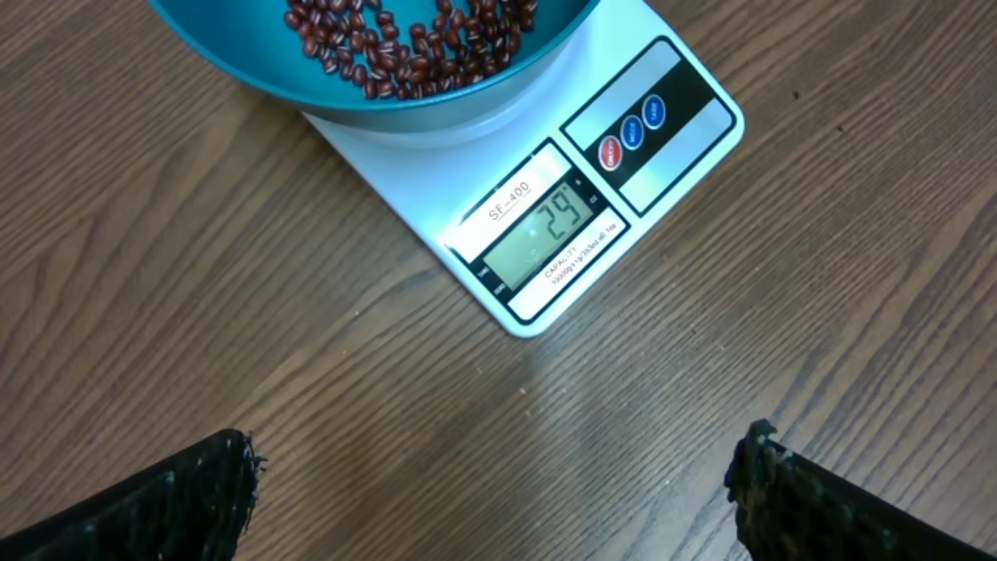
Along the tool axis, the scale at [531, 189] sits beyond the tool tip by 152mm.
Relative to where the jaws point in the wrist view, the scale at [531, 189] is 10mm up.
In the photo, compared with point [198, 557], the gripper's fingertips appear higher.
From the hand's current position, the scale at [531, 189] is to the right.
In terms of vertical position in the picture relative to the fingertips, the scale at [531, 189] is further up.
